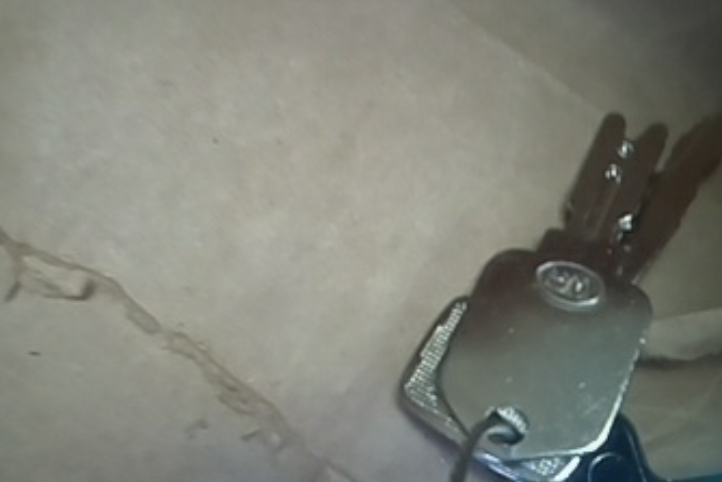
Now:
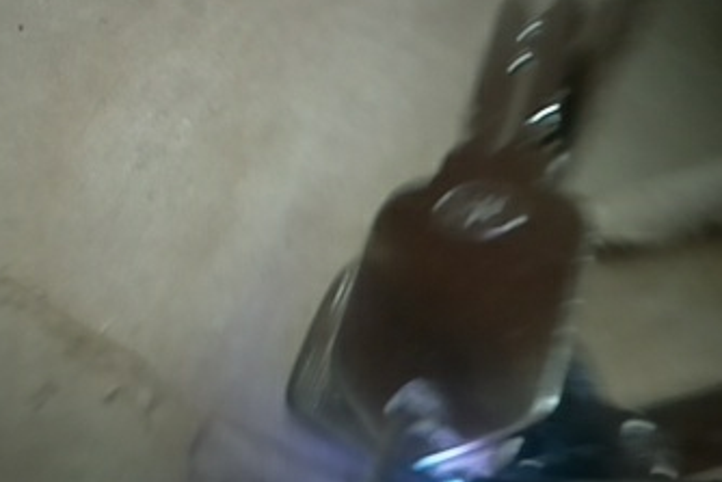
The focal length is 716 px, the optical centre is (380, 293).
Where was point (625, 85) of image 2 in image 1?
[677, 233]
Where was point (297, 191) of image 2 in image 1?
[411, 290]
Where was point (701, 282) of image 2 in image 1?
out of view
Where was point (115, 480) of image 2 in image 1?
out of view
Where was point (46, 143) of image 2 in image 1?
[225, 233]
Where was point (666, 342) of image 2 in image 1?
[692, 442]
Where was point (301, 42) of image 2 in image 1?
[427, 175]
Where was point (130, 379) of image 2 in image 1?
[266, 423]
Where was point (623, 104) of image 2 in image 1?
[674, 248]
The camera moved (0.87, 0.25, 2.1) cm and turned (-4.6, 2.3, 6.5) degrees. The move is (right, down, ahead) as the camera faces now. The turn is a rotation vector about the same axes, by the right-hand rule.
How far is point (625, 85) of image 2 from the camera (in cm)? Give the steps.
In image 1: (677, 233)
Lens distortion: small
Without the rotation = (677, 233) rotated by (4.6, -2.3, -6.5) degrees = (635, 144)
Disparity in y = 144 - 85 = 59 px
Pixels from centre = 144 - 293 = -149 px
Depth = (focal length * move down - pixels from centre * move ahead) / disparity = (716 * 0.25 - (-149) * 2.1) / 59 = (179 - (-312.9)) / 59 = 491.9 / 59 = 8.3 cm
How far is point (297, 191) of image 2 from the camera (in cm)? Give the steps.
In image 1: (411, 290)
Lens distortion: small
Without the rotation = (411, 290) rotated by (4.6, -2.3, -6.5) degrees = (379, 231)
Disparity in x = 379 - 297 = 82 px
Pixels from centre = 379 - 380 = -1 px
Depth = (focal length * move right - pixels from centre * move ahead) / disparity = (716 * 0.87 - (-1) * 2.1) / 82 = (622.92 - (-2.1)) / 82 = 625.02 / 82 = 7.6 cm
